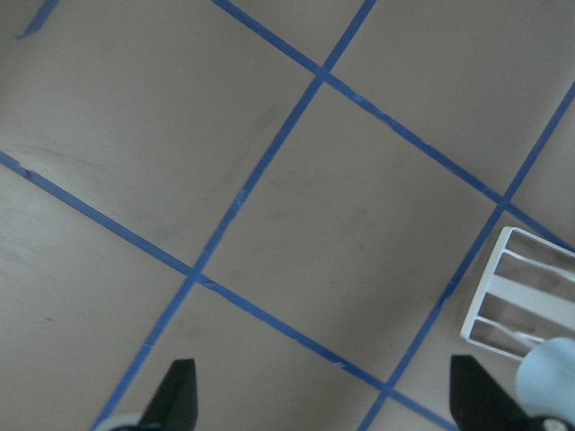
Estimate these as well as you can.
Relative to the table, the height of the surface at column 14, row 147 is 0.0 centimetres.
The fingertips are 26.6 centimetres off the table.
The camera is 41.9 centimetres above the table.
